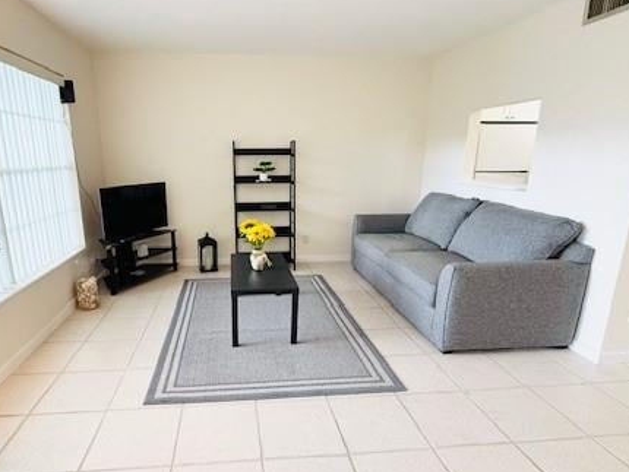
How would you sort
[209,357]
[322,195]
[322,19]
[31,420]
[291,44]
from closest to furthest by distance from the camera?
[31,420]
[209,357]
[322,19]
[291,44]
[322,195]

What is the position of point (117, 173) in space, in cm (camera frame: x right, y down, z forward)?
(-231, -73, 421)

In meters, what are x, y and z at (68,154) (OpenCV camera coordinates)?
(-2.25, -0.74, 3.22)

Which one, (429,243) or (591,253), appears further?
(429,243)

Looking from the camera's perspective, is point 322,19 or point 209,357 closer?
point 209,357

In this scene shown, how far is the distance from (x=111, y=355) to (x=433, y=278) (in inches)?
93.1

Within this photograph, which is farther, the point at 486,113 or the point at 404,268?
the point at 486,113

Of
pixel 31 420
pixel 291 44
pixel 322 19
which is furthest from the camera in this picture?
pixel 291 44

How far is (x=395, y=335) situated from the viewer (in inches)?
118

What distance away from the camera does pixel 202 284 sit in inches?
154

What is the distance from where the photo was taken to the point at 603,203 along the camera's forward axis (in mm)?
2710

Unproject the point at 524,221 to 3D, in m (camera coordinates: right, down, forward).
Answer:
(1.53, -0.10, 3.11)

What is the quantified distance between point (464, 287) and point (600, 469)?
1099 mm

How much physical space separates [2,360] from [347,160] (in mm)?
3919

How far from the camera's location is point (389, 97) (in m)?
4.77

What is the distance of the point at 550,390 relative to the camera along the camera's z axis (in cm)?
239

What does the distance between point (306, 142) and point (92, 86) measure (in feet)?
8.04

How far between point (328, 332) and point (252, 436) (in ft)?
4.06

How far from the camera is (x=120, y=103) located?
13.4ft

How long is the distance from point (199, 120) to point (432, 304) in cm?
318

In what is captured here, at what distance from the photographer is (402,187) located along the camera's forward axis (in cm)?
505

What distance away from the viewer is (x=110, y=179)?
421 centimetres

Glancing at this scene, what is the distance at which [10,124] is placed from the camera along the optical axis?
7.78 feet
